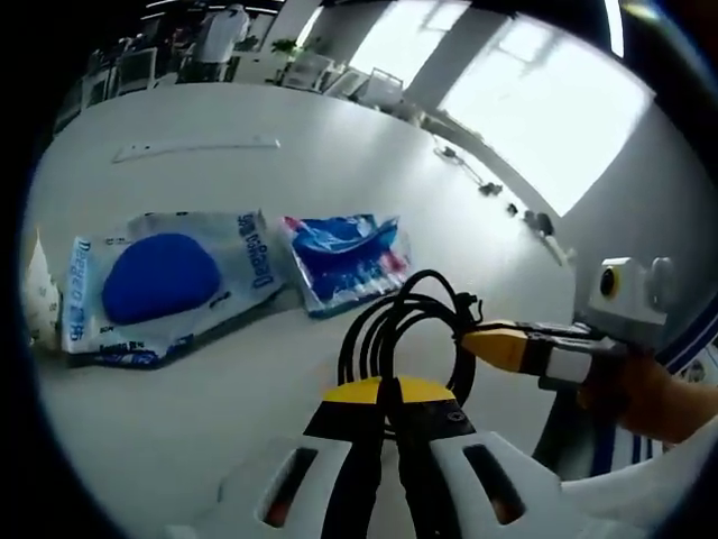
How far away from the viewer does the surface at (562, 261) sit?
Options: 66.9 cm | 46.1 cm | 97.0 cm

97.0 cm

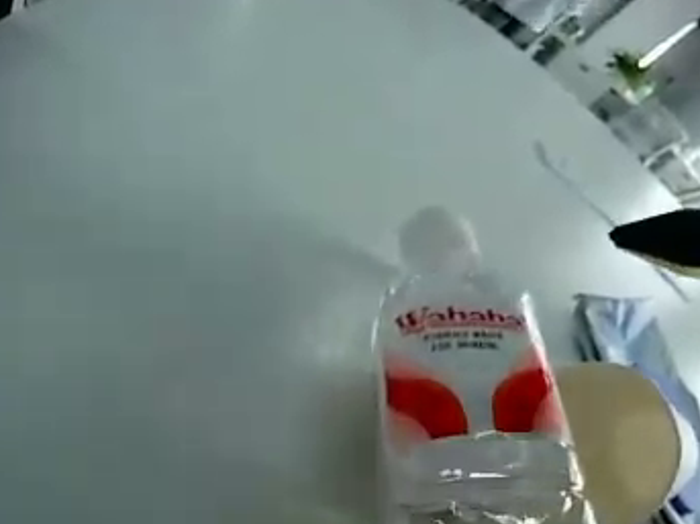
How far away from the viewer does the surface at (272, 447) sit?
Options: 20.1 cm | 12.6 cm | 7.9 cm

12.6 cm

